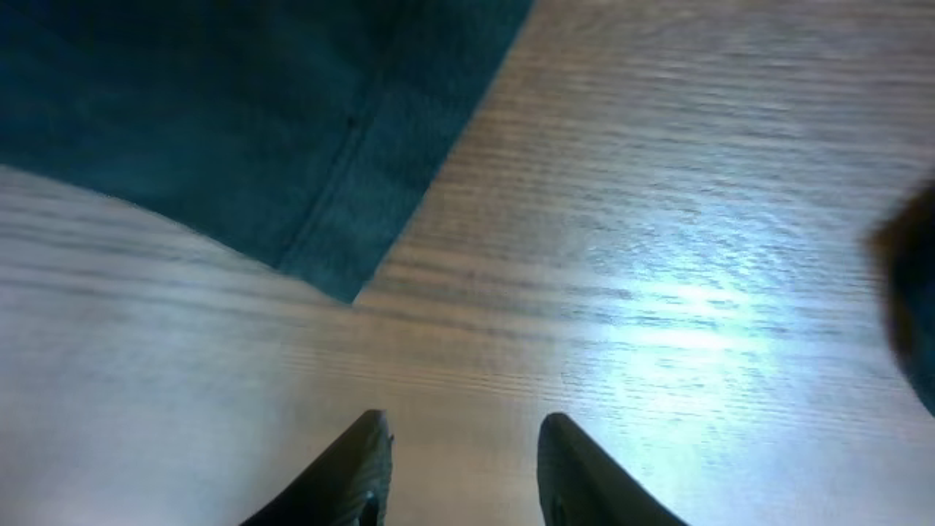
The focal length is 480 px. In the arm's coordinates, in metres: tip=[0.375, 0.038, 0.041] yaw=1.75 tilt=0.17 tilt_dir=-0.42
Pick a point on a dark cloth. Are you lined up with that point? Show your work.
Dark cloth: at (257, 116)
Spot straight below the gripper: (481, 285)
Gap right in the picture ≈ -0.056 m
Gap up in the picture ≈ 0.048 m
Picture right, in the arm's axes = (cos(yaw), sin(yaw)) = (cos(1.75), sin(1.75)) = (-0.178, 0.984)
Picture up, in the arm's axes = (-sin(yaw), cos(yaw)) = (-0.984, -0.178)
Move = gap right * picture right + gap up * picture up = -0.056 * (-0.178, 0.984) + 0.048 * (-0.984, -0.178) = (-0.037, -0.064) m
Goal = tip + move = (0.375, 0.038) + (-0.037, -0.064) = (0.338, -0.026) m
Length of the move = sqrt((-0.037)^2 + (-0.064)^2) = 0.074 m
Lined up (within 0.02 m)? 0.074 >= 0.02, so no
